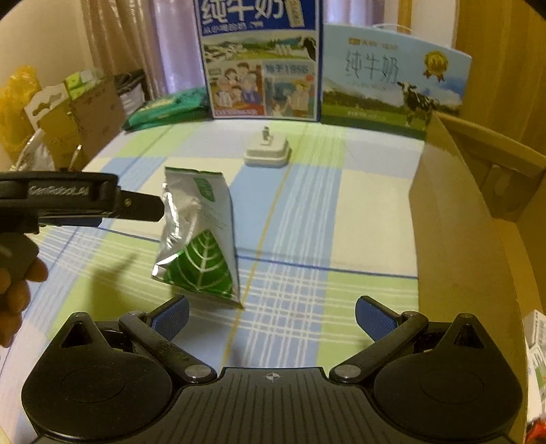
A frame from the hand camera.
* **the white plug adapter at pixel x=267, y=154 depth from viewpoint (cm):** 35.4
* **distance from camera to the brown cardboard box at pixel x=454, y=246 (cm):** 15.8
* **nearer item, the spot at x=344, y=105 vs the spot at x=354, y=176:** spot at x=354, y=176
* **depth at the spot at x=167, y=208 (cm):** 28.6
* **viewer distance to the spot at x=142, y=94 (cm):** 120.3
